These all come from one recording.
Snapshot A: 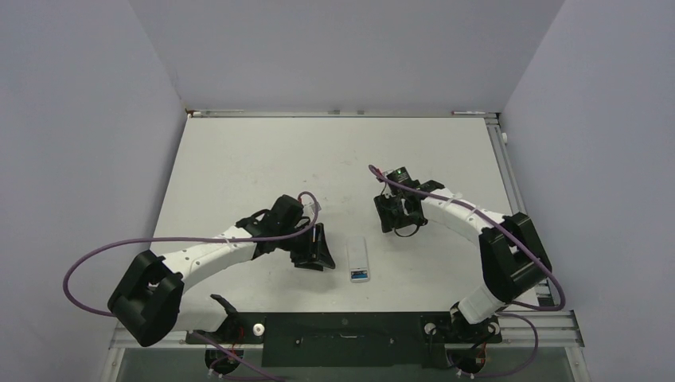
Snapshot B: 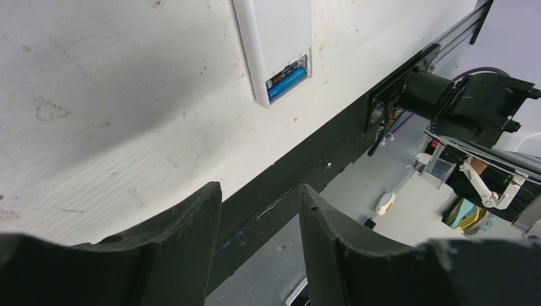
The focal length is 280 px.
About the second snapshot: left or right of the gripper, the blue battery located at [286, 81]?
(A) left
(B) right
B
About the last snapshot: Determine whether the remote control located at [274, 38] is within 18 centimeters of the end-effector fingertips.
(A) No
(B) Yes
B
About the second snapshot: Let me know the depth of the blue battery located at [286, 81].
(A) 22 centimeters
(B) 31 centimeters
A
